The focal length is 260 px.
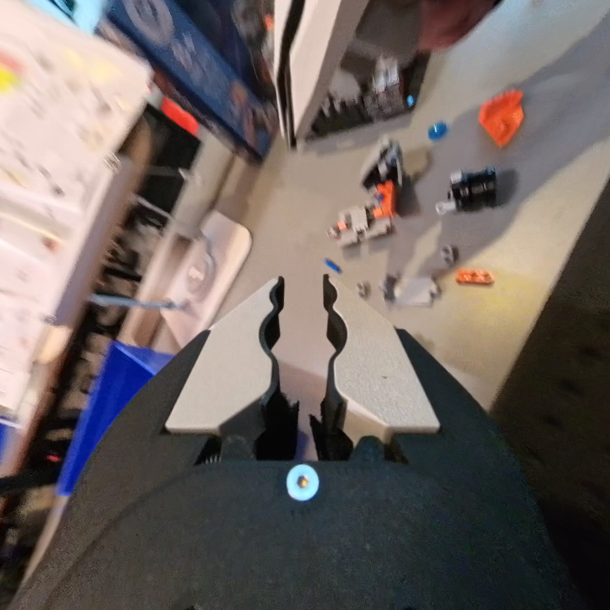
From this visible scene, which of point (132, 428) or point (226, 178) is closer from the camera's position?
point (132, 428)

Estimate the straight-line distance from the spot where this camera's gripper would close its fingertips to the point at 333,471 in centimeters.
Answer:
11.2

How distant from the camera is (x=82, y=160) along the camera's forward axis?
27.8 centimetres

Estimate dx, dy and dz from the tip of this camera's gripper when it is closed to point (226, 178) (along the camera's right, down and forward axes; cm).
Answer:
(-14.9, -22.5, 33.4)

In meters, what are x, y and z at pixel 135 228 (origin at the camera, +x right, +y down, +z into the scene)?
(-2.185, -0.983, 3.292)

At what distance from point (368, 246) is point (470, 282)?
100 mm

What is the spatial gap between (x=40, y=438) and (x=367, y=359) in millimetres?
2570

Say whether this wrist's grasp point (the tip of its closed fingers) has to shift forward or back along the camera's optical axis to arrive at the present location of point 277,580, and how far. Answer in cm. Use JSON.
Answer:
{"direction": "back", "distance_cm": 11.3}

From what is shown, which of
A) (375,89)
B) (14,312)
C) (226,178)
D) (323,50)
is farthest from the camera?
(226,178)

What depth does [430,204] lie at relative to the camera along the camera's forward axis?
9.19 inches

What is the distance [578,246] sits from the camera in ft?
0.515

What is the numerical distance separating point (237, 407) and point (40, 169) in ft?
1.265

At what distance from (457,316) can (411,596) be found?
0.195m

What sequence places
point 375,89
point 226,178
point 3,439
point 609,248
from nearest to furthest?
point 609,248, point 375,89, point 226,178, point 3,439

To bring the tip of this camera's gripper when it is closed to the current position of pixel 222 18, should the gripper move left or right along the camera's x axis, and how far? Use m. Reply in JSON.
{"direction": "left", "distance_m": 0.102}

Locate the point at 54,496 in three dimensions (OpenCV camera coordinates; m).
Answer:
(-2.111, 1.611, 2.157)

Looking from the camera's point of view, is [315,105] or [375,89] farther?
[375,89]

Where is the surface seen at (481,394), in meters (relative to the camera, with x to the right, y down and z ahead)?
(0.123, 0.062, 0.179)

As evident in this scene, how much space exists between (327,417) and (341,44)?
0.250 m

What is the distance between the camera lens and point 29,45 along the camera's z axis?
0.278m

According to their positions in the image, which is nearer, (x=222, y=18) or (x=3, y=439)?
(x=222, y=18)

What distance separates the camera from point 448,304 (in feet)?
0.673

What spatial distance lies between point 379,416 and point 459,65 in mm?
344

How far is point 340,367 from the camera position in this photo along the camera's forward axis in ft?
0.258

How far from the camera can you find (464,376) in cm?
18.7

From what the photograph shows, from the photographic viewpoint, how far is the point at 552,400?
0.473ft

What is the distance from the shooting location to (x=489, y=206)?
202mm
